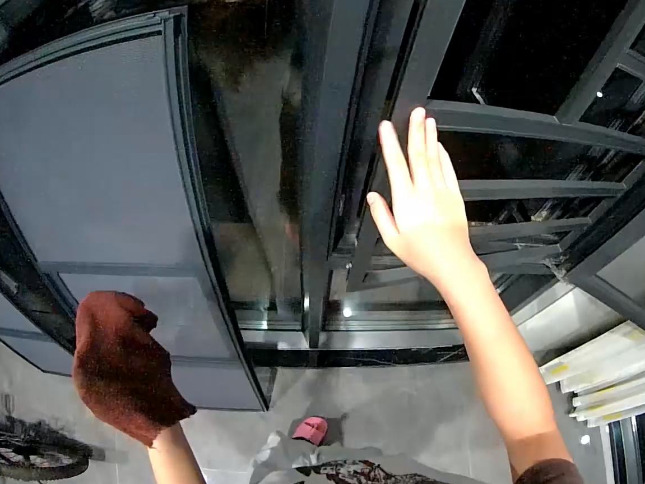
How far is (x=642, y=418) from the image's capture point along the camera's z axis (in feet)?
3.05

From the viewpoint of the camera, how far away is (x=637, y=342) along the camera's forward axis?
0.79 meters

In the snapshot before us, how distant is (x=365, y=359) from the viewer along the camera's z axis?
1.31 meters

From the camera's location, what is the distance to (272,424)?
120.7 centimetres

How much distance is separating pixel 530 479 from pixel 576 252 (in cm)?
61.4

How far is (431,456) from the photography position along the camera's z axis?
114.1 cm

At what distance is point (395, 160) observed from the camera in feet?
0.95

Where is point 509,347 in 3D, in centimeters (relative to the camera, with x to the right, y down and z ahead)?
(17.3, 9.9, 27.7)

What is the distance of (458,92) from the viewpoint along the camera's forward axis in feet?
3.08

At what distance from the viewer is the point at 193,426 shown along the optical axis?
42.81 inches

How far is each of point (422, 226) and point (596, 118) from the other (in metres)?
0.56

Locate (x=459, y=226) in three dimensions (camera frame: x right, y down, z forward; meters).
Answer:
(0.123, -0.015, 0.294)

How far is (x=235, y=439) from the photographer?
1154mm

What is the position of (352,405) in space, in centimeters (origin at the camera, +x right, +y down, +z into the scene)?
(9.7, 63.5, 123.6)
